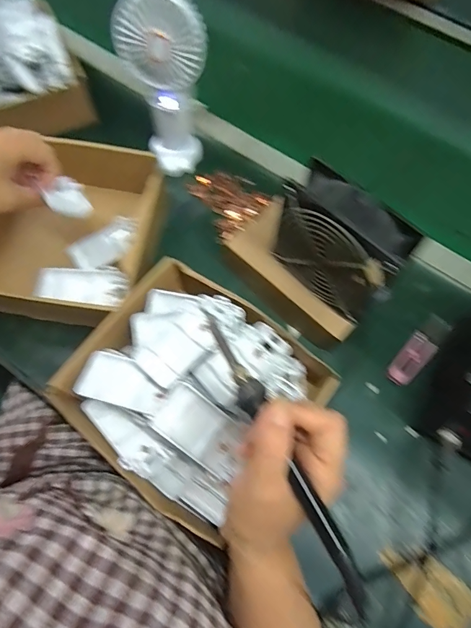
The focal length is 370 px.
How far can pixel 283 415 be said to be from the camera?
23.3 cm

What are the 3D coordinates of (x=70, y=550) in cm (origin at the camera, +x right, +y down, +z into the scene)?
(-10.6, 15.2, 23.7)

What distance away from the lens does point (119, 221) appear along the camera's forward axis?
1.495ft

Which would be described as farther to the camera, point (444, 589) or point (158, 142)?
point (158, 142)

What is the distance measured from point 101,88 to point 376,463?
0.62m

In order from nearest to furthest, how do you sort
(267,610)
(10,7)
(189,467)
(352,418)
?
(267,610) → (189,467) → (352,418) → (10,7)

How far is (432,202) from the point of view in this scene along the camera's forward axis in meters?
0.57

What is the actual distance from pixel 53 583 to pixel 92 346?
0.607ft

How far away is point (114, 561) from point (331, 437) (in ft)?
0.54

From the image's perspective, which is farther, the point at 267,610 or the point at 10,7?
the point at 10,7

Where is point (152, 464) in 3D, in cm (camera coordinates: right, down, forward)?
(-7.6, 13.8, 33.9)

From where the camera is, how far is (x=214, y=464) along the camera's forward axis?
0.31 meters

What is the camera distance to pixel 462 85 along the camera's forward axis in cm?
55.6

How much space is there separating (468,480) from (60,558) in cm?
39.2

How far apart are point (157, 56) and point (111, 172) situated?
0.14m

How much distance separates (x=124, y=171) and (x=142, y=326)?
0.761ft

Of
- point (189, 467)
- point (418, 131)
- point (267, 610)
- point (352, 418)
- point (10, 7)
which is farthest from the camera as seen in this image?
point (418, 131)

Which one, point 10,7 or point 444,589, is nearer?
point 444,589

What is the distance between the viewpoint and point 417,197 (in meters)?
0.58

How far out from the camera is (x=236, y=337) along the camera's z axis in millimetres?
363

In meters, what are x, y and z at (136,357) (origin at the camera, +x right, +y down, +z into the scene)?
(-0.092, 0.040, 0.341)

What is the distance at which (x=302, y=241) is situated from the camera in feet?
1.13

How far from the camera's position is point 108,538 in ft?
0.86
